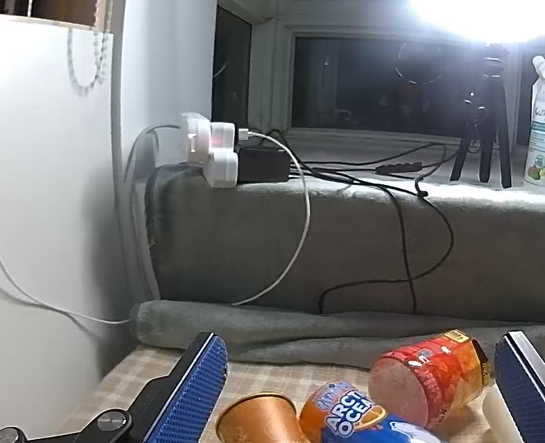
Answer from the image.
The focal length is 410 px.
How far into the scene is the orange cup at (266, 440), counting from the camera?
27.0 centimeters
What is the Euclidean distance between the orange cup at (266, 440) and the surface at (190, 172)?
33.1 centimeters
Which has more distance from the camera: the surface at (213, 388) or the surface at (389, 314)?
the surface at (389, 314)
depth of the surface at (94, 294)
49.4 centimeters
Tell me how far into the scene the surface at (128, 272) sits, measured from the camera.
55.8 centimeters
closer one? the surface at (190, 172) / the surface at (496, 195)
the surface at (496, 195)
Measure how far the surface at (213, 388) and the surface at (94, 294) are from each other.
44.5 centimeters
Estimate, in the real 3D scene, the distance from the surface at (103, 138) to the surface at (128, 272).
18.9 centimeters
